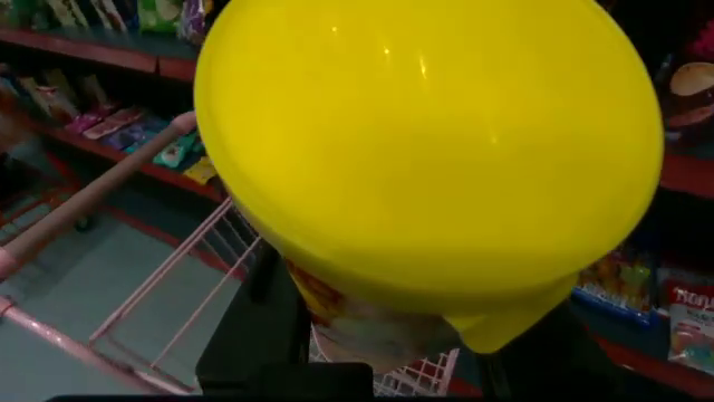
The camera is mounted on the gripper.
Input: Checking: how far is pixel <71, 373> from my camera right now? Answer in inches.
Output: Maybe 49.8 in.
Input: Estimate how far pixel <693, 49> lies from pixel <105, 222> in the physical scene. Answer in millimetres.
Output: Approximately 2078 mm.
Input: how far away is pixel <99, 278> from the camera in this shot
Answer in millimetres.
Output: Roughly 1527 mm.
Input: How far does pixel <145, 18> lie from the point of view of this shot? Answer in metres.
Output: Around 0.969 m.
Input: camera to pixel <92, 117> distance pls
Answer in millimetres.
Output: About 1447 mm.
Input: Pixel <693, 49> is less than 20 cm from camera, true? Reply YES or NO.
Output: NO
